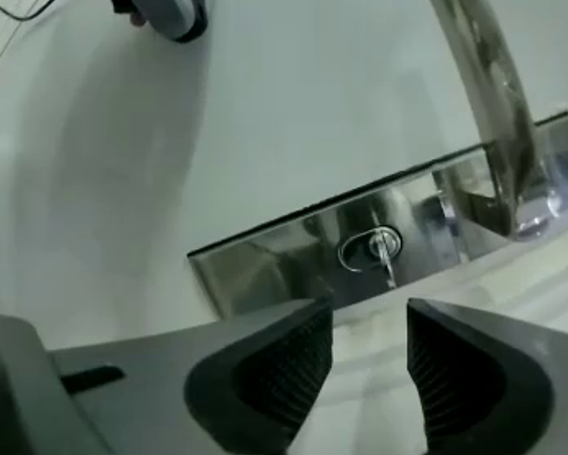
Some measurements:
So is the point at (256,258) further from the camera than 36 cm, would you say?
no
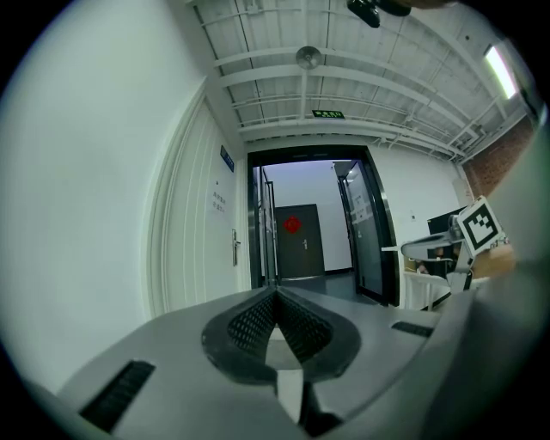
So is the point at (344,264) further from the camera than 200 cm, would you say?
yes
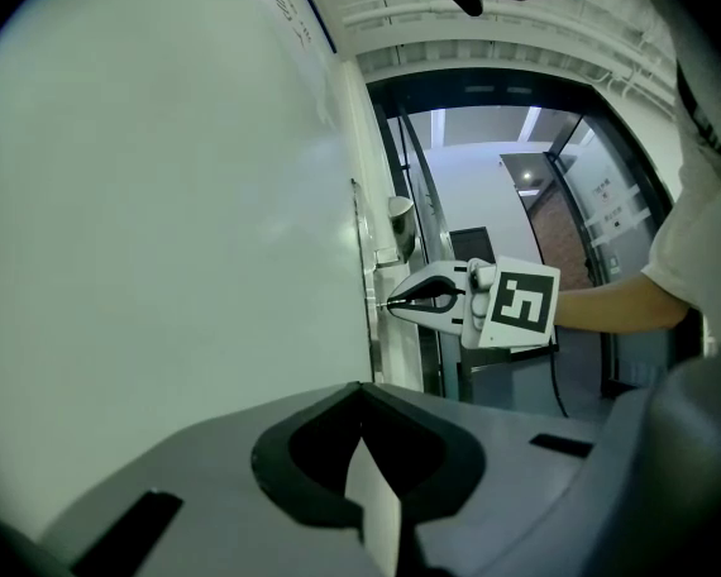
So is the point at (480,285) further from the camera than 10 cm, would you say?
yes
